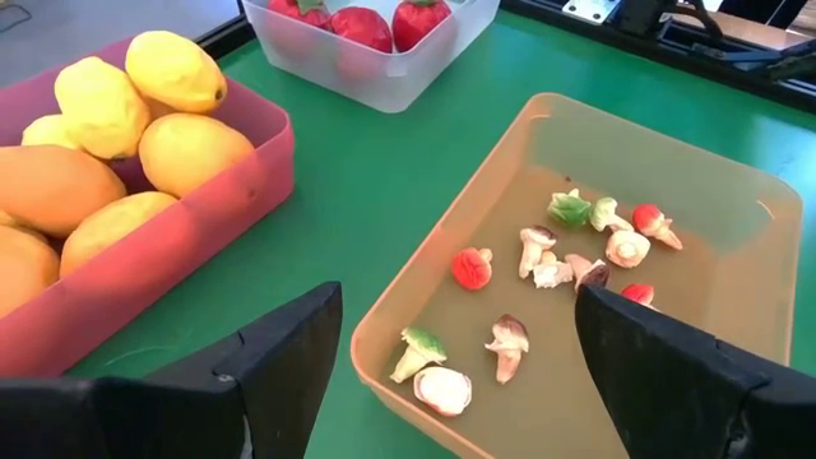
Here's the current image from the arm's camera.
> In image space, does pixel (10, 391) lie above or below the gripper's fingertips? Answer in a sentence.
In the photo, pixel (10, 391) is below the gripper's fingertips.
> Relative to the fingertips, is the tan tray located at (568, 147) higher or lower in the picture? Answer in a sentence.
In the picture, the tan tray located at (568, 147) appears higher than the fingertips.
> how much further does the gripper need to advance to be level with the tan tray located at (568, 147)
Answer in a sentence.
The axial distance from the jaws to the tan tray located at (568, 147) is 23.8cm.
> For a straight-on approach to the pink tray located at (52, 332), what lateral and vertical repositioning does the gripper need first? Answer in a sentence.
Centering the claw on the pink tray located at (52, 332) means moving it 20.6cm left and 7.2cm down.
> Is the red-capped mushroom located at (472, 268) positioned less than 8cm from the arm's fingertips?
no
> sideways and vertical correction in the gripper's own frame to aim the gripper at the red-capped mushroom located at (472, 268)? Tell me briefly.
Go 3.0cm right and 6.1cm down.
